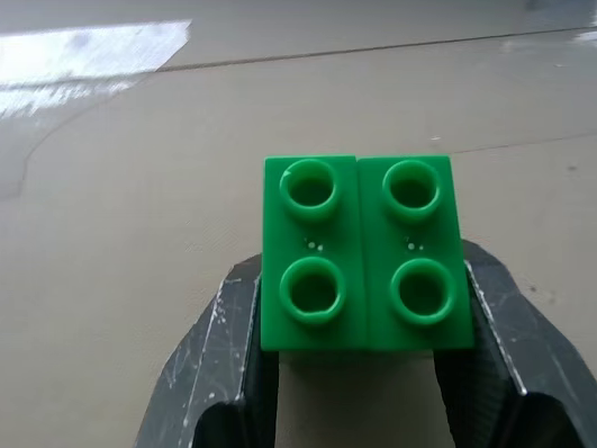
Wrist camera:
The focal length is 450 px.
Compute the depth of the spot at pixel (515, 360) in camera coordinates. (in inches) Answer: 2in
which is deeper the spot at pixel (73, 109) or the spot at pixel (309, 170) Answer: the spot at pixel (73, 109)
How far into the scene is the green cube near (356, 253), counting from the camera in inches? Answer: 3in
Camera distance of the spot at pixel (21, 441) in inches? Answer: 4in
What's the camera depth reading for the spot at pixel (445, 164) in inches? Answer: 3in
